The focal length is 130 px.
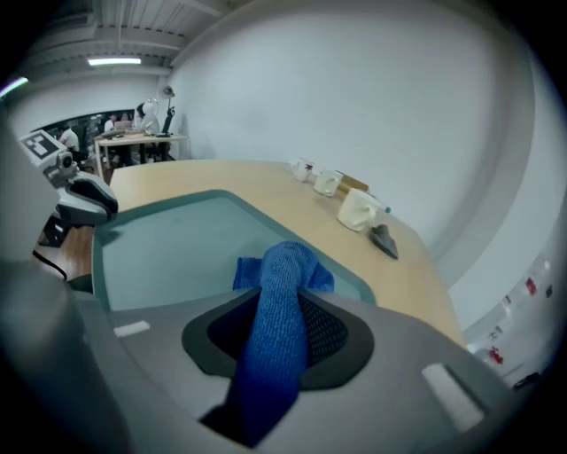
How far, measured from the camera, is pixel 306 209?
338 mm

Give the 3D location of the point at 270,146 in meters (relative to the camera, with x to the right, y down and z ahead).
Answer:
(-0.095, -0.630, 1.013)

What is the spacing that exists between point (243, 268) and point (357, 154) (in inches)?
34.37

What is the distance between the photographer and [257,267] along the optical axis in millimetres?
136

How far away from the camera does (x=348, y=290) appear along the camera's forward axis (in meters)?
0.162

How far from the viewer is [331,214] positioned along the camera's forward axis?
0.364 meters

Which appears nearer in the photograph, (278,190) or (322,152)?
(278,190)

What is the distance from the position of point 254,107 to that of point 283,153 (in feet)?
1.856

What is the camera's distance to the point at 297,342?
0.067 m

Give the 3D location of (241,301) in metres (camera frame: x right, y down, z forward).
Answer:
(-0.025, 0.048, 0.074)

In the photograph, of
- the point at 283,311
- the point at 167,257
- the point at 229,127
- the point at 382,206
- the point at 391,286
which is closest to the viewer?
the point at 283,311

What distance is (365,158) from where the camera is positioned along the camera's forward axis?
2.200 feet

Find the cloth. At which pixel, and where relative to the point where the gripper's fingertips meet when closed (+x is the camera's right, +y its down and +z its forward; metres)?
(285, 267), offset (0.010, -0.014, 0.007)

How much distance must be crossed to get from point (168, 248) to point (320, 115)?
3.346 ft

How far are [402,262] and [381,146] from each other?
2.236ft

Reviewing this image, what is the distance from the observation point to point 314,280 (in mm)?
123

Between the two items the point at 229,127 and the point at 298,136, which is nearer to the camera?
the point at 298,136

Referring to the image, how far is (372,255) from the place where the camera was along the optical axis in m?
0.250
